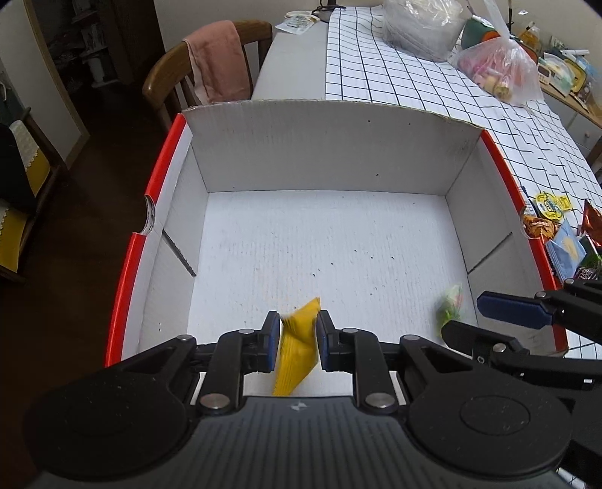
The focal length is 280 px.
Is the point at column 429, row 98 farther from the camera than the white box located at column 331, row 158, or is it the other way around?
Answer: point at column 429, row 98
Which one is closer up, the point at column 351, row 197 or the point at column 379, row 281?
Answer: point at column 379, row 281
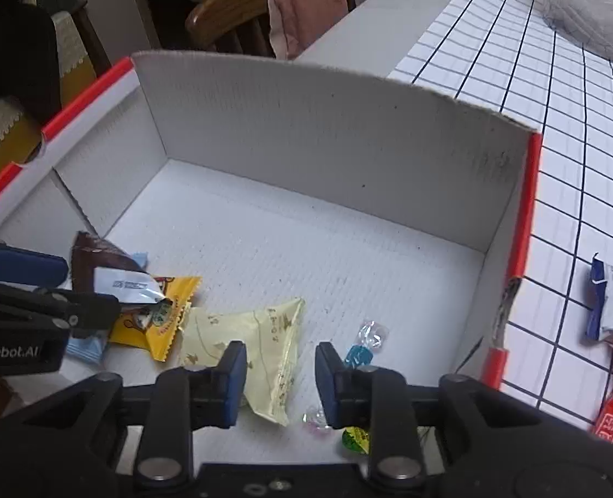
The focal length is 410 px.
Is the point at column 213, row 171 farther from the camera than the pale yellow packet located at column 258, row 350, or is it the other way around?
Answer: point at column 213, row 171
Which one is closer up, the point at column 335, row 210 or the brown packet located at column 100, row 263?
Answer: brown packet located at column 100, row 263
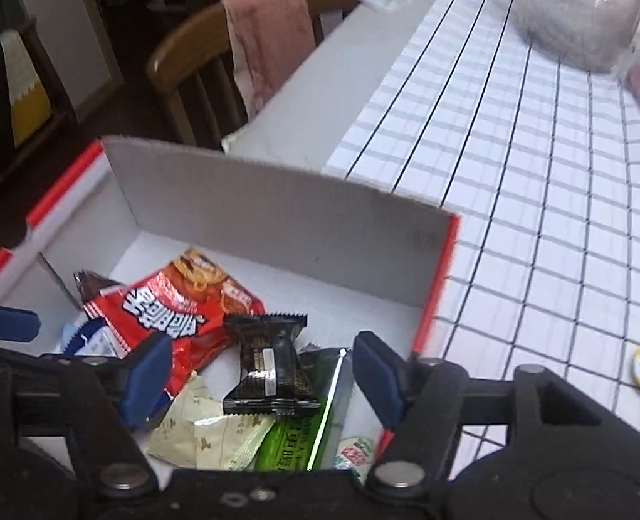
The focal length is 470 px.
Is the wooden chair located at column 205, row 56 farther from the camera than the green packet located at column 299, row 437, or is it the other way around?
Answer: wooden chair
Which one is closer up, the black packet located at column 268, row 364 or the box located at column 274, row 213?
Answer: black packet
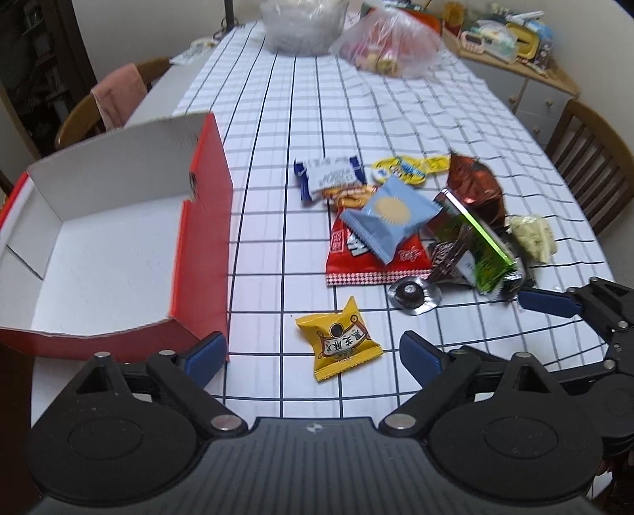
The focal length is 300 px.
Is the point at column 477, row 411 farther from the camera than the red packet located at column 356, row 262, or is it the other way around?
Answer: red packet located at column 356, row 262
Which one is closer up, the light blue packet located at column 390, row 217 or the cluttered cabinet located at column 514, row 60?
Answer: light blue packet
